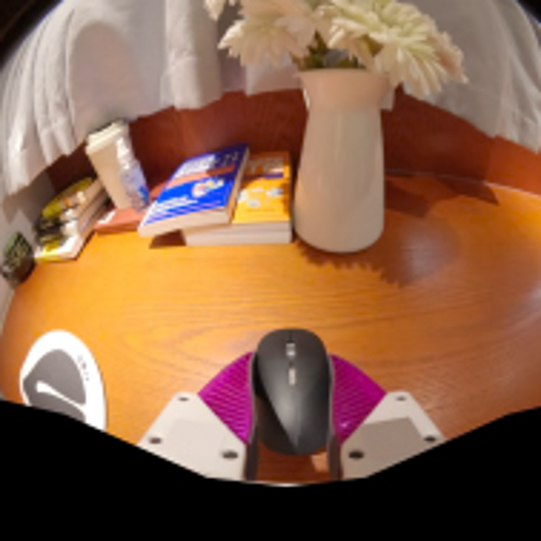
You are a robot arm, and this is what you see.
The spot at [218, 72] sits 243 mm from the camera.
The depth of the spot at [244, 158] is 395 mm.
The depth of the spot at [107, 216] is 409 mm.
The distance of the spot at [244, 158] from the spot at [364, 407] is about 403 mm.
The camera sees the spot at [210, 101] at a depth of 250 mm.
